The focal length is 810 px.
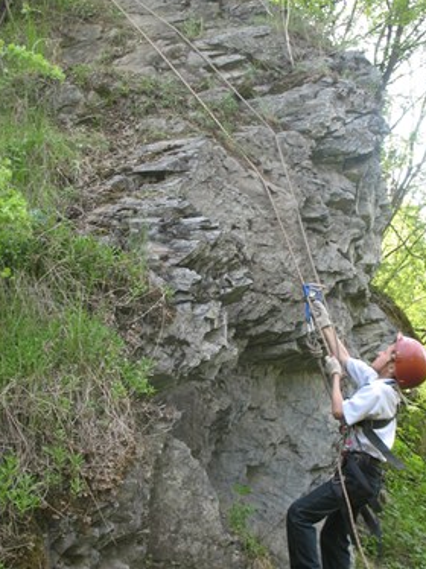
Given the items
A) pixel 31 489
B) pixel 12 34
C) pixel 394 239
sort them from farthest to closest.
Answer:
pixel 394 239 → pixel 12 34 → pixel 31 489

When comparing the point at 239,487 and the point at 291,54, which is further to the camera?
the point at 291,54

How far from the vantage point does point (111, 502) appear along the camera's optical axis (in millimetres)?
4161

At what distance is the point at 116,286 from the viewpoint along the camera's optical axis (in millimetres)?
5173

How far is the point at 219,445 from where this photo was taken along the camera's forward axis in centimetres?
602

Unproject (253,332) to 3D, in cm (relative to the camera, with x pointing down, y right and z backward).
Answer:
(36, 30, -608)

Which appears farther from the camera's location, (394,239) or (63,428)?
(394,239)

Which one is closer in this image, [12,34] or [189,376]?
[189,376]

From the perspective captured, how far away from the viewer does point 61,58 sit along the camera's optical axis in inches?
315

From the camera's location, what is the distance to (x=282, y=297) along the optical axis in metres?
6.30

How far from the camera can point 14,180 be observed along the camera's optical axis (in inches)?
229

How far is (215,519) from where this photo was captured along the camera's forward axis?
15.6ft

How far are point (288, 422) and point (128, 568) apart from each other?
2.75m

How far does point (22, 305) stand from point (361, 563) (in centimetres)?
444

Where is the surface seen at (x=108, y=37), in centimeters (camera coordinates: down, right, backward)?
(-249, -105, -834)

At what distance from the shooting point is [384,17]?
10693 mm

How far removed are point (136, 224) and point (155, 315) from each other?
0.78 metres

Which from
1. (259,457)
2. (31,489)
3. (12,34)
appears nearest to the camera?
(31,489)

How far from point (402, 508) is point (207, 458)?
14.1 ft

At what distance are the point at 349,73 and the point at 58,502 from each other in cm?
635

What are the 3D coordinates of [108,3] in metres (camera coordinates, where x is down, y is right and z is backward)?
(-3.01, -1.12, -8.89)

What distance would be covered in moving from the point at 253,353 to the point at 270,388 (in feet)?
1.47

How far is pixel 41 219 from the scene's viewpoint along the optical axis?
5.36m
